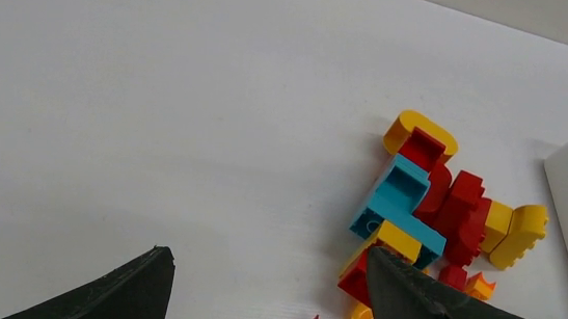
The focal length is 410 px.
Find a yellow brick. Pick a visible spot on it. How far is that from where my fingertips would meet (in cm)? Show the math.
Where the fingertips would meet: pixel (266, 254), depth ≈ 14.9 cm
Yellow brick: pixel (497, 224), depth ≈ 34.1 cm
Ahead = object depth - fingertip depth = 34.1 - 14.9 = 19.2 cm
Right of the fingertips ≈ 18.8 cm
Down from the fingertips ≈ -0.4 cm
Straight-line distance = sqrt(ahead^2 + right^2 + down^2) = sqrt(19.2^2 + 18.8^2 + (-0.4)^2) = 26.9 cm
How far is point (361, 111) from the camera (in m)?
0.425
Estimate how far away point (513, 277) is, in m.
0.369
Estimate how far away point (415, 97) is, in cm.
45.7
